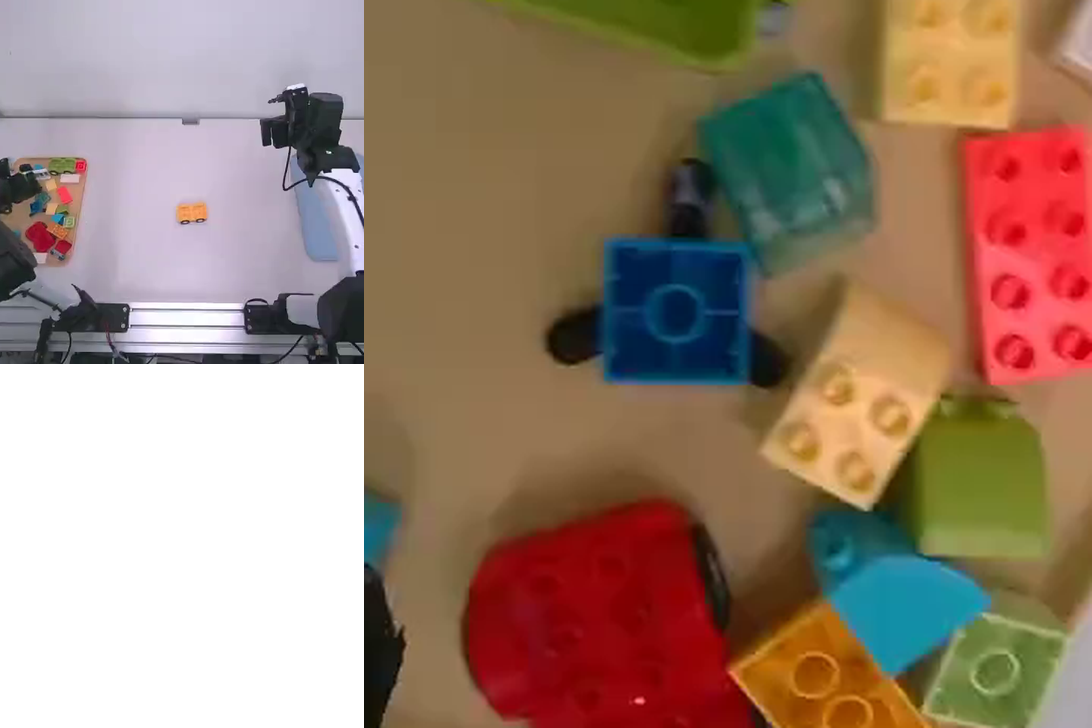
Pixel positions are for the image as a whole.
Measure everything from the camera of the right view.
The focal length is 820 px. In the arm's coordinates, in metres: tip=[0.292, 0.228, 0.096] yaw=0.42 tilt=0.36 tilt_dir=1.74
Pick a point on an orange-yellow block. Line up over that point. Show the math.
Orange-yellow block: at (846, 701)
Going straight down, the gripper lands at: (749, 389)
Error right in the picture ≈ 0.024 m
Error up in the picture ≈ -0.081 m
Picture right, in the arm's axes = (cos(yaw), sin(yaw)) = (cos(0.42), sin(0.42)) = (0.913, 0.408)
Picture up, in the arm's axes = (-sin(yaw), cos(yaw)) = (-0.408, 0.913)
Move = error right × picture right + error up × picture up = 0.024 × (0.913, 0.408) + (-0.081) × (-0.408, 0.913) = (0.055, -0.064) m
Target = tip + move = (0.292, 0.228) + (0.055, -0.064) = (0.347, 0.164) m
Length of the move = √(0.055² + (-0.064)²) = 0.084 m
Lined up before the move (within 0.02 m)? 0.084 ≥ 0.02, so no
